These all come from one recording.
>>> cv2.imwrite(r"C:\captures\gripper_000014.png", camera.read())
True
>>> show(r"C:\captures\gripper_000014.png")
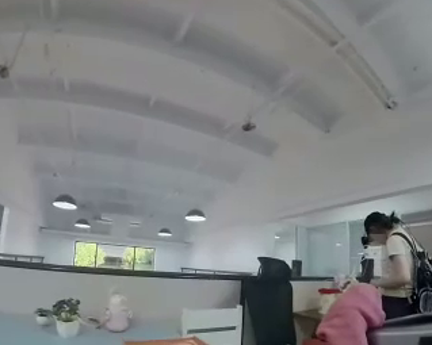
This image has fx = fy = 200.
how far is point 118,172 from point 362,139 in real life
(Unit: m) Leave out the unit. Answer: 5.25
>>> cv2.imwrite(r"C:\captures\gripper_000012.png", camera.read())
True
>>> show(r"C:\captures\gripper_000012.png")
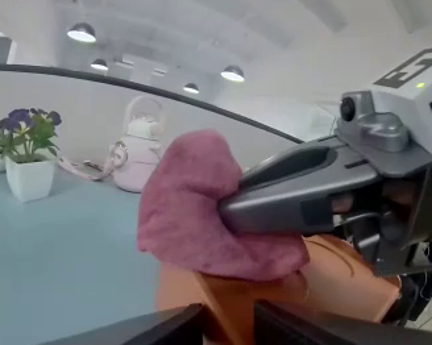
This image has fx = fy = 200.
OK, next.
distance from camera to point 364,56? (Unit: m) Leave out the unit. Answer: 2.69
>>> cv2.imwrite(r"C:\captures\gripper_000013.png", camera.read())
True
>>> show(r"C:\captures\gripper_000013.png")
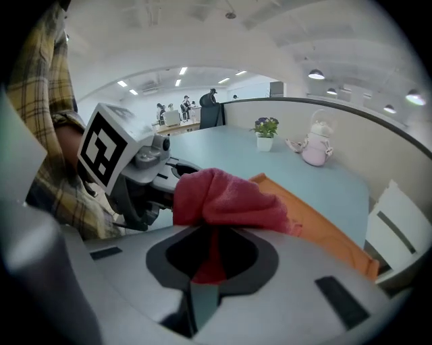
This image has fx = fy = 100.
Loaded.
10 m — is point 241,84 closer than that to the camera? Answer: yes
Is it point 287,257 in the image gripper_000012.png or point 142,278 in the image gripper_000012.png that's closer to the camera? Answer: point 287,257 in the image gripper_000012.png
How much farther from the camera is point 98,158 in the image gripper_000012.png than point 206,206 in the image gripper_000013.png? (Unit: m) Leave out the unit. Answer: 0.44
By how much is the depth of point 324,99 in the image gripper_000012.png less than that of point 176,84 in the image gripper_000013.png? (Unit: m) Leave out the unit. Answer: 0.89
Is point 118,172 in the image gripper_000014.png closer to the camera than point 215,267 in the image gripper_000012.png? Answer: no
